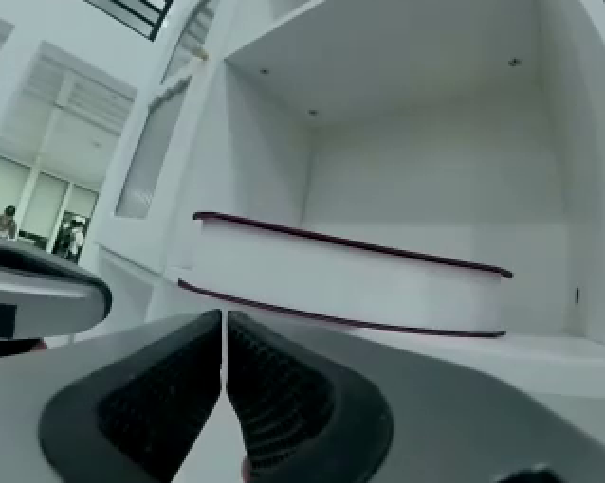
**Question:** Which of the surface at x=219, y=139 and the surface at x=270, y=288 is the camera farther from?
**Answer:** surface at x=219, y=139

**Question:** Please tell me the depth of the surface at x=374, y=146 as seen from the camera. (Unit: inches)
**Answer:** 18.1

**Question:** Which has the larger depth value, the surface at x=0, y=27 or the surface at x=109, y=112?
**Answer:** surface at x=109, y=112

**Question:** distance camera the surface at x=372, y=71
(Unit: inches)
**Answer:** 14.0

